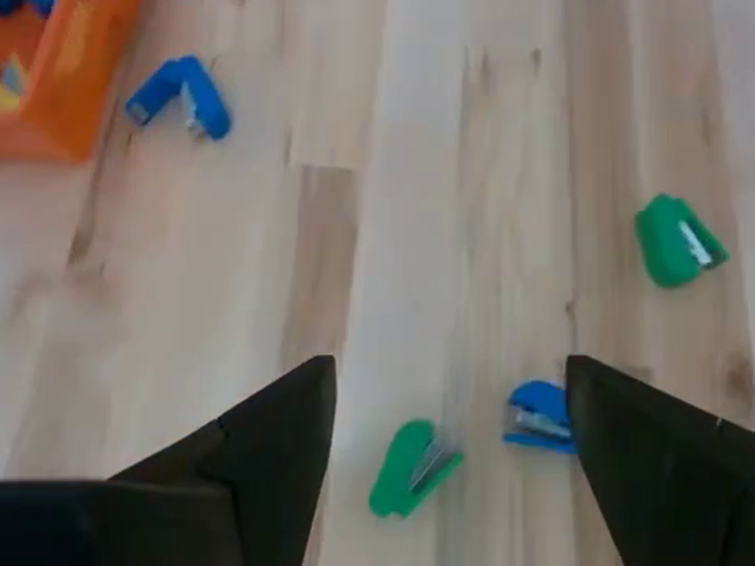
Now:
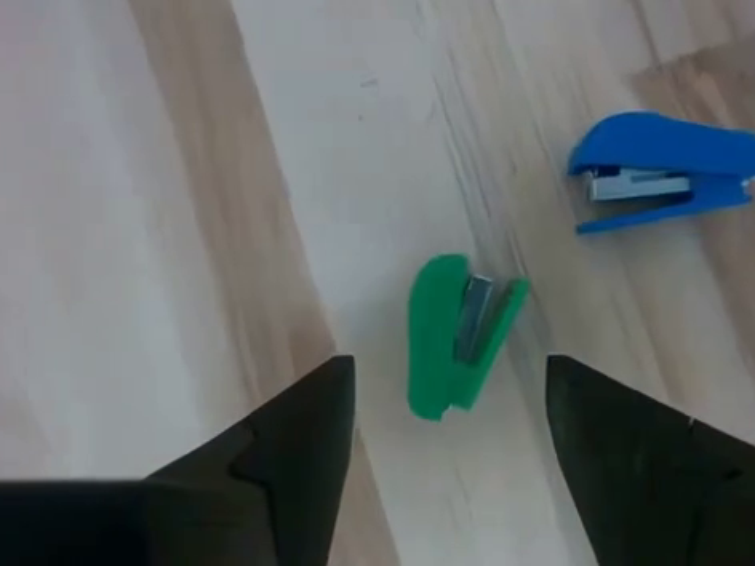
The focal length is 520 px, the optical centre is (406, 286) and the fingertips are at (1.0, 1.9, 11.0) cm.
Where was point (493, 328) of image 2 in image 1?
[433, 475]
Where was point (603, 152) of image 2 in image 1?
[528, 398]
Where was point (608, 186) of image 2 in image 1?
[527, 417]
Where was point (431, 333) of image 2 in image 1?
[397, 463]
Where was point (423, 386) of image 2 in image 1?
[385, 492]
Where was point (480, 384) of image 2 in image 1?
[415, 505]
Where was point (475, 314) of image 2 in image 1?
[426, 465]
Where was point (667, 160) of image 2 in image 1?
[561, 416]
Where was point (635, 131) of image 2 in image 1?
[548, 394]
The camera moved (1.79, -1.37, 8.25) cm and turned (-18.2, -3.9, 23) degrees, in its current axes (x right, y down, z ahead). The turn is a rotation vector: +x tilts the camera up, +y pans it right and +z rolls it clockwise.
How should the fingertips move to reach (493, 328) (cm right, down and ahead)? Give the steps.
Same point in image 1: (433, 475)
Lens distortion: small
With the camera's turn undone = (433, 475) rotated by (18.2, 3.9, -23) degrees = (502, 276)
Shift in y = 276 − 328 = -52 px
Pixels from centre = 276 − 286 = -10 px
Depth = (focal length × move down − pixels from centre × move ahead) / shift = (520 × (-1.37) − (-10) × 8.25) / (-52) = (-712.4 − (-82.5)) / (-52) = -629.9 / (-52) = 12.1 cm
Right of the camera = (x − centre x) × depth / focal length = (493 − 406) × 12.1 / 520 = 2.0 cm
Down from the camera = (y − centre y) × depth / focal length = (328 − 286) × 12.1 / 520 = 1.0 cm
From the fingertips = (right, down, depth) − fingertips = (2.0, 1.0, 12.1) − (1.0, 1.9, 11.0) = (1.0, -0.9, 1.1) cm
Would closing now pinch that exact spot? maybe
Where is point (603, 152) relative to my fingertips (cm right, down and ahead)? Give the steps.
Same point in image 1: (528, 398)
Lens distortion: small
With the camera's turn undone = (528, 398) rotated by (18.2, 3.9, -23) degrees = (567, 171)
Shift in x = 567 − 603 = -36 px
Pixels from centre = 567 − 406 = 161 px
Depth = (focal length × move right − pixels from centre × move ahead) / shift = (520 × 1.79 − 161 × 8.25) / (-36) = (930.8 − 1328.25) / (-36) = -397.45 / (-36) = 11.0 cm
Right of the camera = (x − centre x) × depth / focal length = (603 − 406) × 11.0 / 520 = 4.2 cm
Down from the camera = (y − centre y) × depth / focal length = (152 − 286) × 11.0 / 520 = -2.8 cm
From the fingertips = (right, down, depth) − fingertips = (4.2, -2.8, 11.0) − (1.0, 1.9, 11.0) = (3.2, -4.7, 0.0) cm
Would closing now pinch that exact spot? no
